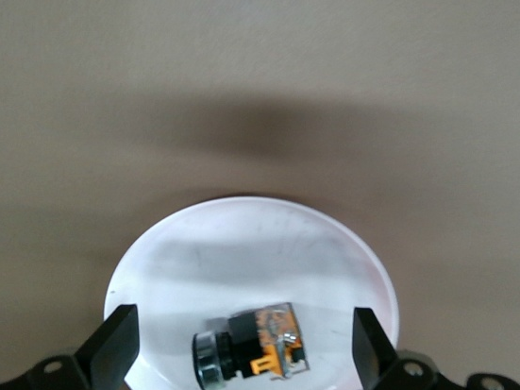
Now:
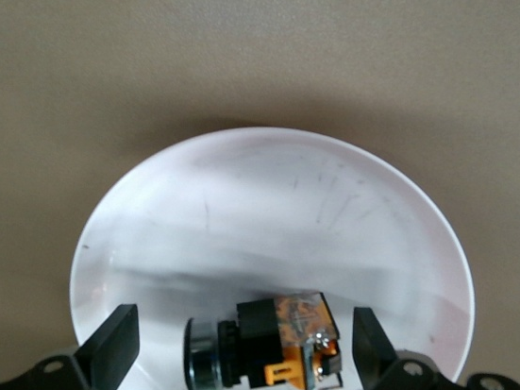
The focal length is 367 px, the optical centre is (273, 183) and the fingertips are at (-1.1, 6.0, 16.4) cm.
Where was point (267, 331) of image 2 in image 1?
[250, 336]
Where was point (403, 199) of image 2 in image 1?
[336, 231]
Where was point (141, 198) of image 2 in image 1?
[148, 252]
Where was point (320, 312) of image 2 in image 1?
[288, 317]
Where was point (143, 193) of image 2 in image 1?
[150, 248]
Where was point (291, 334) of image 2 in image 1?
[267, 337]
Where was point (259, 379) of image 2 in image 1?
[248, 371]
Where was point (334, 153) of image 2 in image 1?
[284, 206]
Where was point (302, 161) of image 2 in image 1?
[262, 212]
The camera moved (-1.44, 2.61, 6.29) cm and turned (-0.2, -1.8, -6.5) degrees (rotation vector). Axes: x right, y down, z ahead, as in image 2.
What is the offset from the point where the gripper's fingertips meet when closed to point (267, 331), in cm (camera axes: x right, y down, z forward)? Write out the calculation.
In image 1: (250, 336)
Lens distortion: small, but the point shifts too little to triangulate reliably
Depth: about 15.7 cm
Right of the camera = (x - centre x) * depth / focal length = (267 - 273) * 15.7 / 367 = -0.3 cm
Down from the camera = (y - centre y) * depth / focal length = (331 - 183) * 15.7 / 367 = 6.3 cm
Offset = (right, down, depth) - fingertips = (-0.3, 6.3, 15.7) - (-1.1, 6.0, 16.4) = (0.8, 0.3, -0.7) cm
Between the fingers? yes
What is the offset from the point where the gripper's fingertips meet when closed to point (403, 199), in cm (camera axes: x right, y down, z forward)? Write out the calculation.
In image 1: (336, 231)
Lens distortion: small
With the camera's turn undone = (336, 231) rotated by (0.2, 1.8, 6.5) degrees = (342, 237)
Disparity in x = 342 - 403 = -61 px
Pixels from centre = 342 - 273 = 69 px
Depth = (focal length * move right - pixels from centre * move ahead) / disparity = (367 * (-1.44) - 69 * 6.29) / (-61) = (-528.48 - 434.01) / (-61) = -962.49 / (-61) = 15.8 cm
Right of the camera = (x - centre x) * depth / focal length = (403 - 273) * 15.8 / 367 = 5.6 cm
Down from the camera = (y - centre y) * depth / focal length = (199 - 183) * 15.8 / 367 = 0.7 cm
Offset = (right, down, depth) - fingertips = (5.6, 0.7, 15.8) - (-1.1, 6.0, 16.4) = (6.7, -5.3, -0.6) cm
Between the fingers? no
